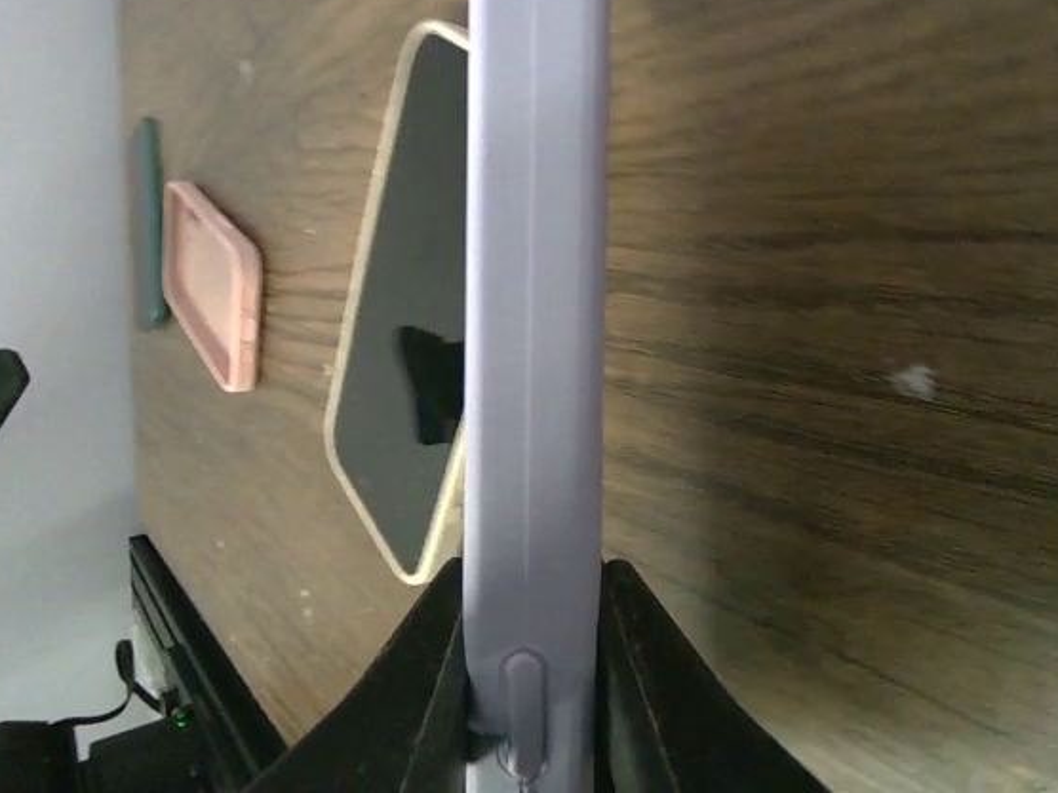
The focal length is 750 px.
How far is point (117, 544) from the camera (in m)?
0.72
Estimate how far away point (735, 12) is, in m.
0.13
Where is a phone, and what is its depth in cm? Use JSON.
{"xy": [396, 430], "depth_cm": 22.2}
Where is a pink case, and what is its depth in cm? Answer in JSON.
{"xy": [210, 261], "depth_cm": 41.1}
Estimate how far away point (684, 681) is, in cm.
6.3
